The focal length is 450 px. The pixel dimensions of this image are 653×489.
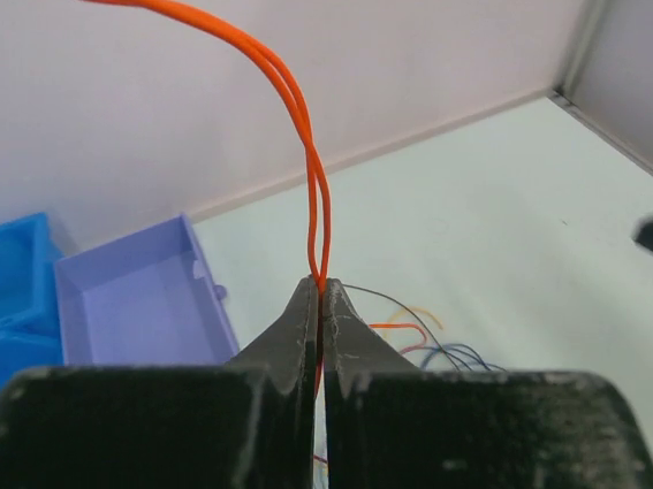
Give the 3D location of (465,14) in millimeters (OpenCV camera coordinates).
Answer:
(197, -326, 626)

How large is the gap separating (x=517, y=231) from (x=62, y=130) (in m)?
0.585

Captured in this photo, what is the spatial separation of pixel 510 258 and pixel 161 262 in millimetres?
465

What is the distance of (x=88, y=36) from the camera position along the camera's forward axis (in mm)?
454

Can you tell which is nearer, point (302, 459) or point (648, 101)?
point (302, 459)

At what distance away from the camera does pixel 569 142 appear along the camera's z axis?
0.710 metres

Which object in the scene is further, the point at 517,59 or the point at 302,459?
the point at 517,59

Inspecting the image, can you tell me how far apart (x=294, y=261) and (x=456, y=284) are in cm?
21.2

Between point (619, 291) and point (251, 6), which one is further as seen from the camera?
point (619, 291)

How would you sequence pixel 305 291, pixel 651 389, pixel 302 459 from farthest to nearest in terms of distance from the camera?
pixel 651 389, pixel 305 291, pixel 302 459

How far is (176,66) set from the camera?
1.685 feet

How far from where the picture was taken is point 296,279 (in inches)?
23.21

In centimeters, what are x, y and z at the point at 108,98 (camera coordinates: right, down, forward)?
(-25.0, -16.8, 50.9)

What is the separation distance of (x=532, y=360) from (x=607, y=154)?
1.270 feet

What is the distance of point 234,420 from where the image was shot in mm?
33

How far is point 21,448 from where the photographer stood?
0.031 metres

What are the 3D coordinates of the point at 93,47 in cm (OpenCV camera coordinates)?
(-24.5, -20.7, 46.5)

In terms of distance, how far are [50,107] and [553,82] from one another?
2.642 feet

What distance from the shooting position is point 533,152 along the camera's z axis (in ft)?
2.301

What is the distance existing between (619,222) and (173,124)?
0.607 metres

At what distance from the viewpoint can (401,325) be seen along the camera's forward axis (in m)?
0.538

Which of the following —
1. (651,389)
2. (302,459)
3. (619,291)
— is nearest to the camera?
(302,459)

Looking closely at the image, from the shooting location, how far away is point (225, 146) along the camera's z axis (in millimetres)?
624
